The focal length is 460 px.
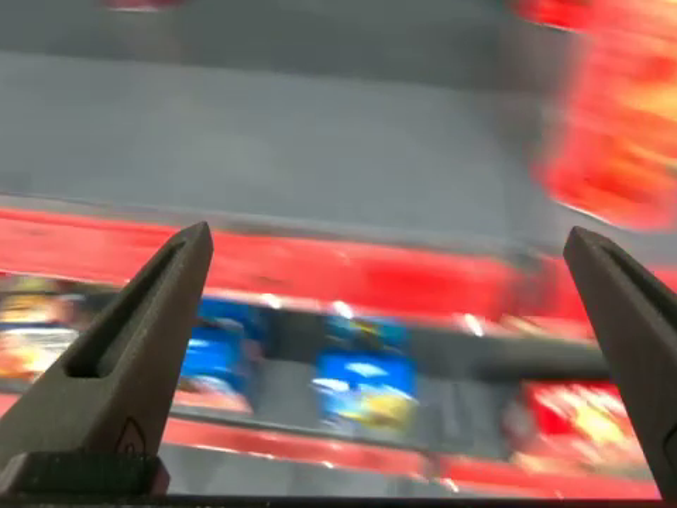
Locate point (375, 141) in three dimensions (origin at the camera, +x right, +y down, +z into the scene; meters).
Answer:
(0.021, -0.064, 0.261)

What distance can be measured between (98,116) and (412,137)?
0.190 m

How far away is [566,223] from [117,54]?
0.308 metres

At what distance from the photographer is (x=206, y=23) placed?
341 millimetres

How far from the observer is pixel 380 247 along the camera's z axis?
225 millimetres

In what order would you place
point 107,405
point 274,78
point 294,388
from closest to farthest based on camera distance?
point 107,405
point 274,78
point 294,388

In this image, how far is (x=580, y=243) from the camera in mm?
113

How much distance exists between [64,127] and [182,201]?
10.2cm

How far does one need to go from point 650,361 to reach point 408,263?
0.469 ft

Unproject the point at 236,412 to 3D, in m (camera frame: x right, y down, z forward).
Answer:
(-0.116, 0.182, 0.534)

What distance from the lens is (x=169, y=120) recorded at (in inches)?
11.01

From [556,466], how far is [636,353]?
468 millimetres

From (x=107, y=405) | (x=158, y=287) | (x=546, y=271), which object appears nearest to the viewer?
(x=107, y=405)

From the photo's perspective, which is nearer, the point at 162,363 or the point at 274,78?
the point at 162,363

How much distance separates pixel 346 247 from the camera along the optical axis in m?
0.227

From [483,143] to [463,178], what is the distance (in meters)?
0.030

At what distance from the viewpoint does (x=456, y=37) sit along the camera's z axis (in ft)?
1.037

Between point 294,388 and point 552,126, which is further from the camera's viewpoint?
point 294,388

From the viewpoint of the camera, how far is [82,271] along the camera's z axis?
256 millimetres

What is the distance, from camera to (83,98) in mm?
296

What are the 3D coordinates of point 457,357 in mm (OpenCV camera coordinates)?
(146, 126, 556)

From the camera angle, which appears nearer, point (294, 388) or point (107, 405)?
point (107, 405)

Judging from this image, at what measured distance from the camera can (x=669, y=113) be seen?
0.172 meters
